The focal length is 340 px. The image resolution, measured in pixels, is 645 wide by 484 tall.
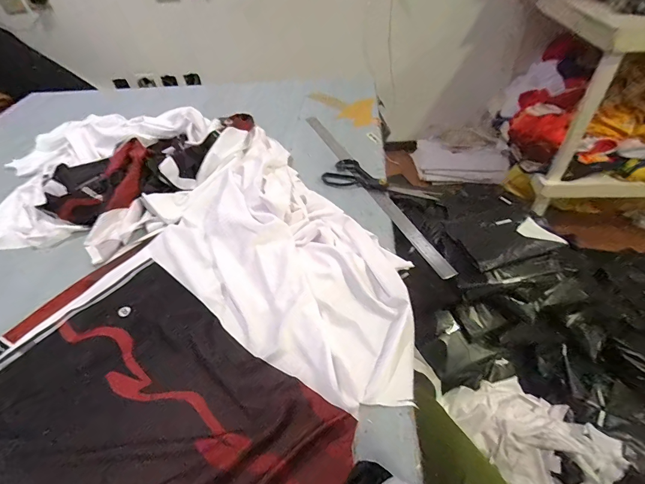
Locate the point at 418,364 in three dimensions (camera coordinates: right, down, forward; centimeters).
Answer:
(25.9, 33.0, 92.7)

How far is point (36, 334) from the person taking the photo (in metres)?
0.53

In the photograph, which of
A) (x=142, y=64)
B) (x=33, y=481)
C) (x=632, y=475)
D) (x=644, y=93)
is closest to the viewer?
(x=33, y=481)

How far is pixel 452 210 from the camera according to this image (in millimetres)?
1420

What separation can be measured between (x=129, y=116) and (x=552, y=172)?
1.55 metres

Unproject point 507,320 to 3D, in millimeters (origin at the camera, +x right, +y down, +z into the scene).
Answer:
(520, 222, 967)

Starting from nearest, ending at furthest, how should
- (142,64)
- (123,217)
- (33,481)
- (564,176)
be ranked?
1. (33,481)
2. (123,217)
3. (564,176)
4. (142,64)

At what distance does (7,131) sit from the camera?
1063mm

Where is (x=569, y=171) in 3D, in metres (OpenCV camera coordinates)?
(0.837, -0.238, 1.165)

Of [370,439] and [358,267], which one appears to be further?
[358,267]

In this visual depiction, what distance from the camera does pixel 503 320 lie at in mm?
965

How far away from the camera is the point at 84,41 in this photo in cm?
184.5

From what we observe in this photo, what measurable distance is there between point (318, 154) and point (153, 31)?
1.57 m

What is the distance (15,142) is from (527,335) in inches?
63.68

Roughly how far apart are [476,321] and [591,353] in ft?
1.19

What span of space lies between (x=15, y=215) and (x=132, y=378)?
51.1 cm

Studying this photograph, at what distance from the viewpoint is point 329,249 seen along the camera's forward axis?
22.43 inches

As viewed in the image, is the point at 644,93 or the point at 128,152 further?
the point at 644,93

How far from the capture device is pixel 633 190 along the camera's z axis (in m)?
1.17

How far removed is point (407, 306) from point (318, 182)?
0.36 m

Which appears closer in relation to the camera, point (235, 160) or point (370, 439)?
point (370, 439)

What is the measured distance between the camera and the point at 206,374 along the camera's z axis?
466 millimetres

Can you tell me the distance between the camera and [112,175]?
69.6 centimetres
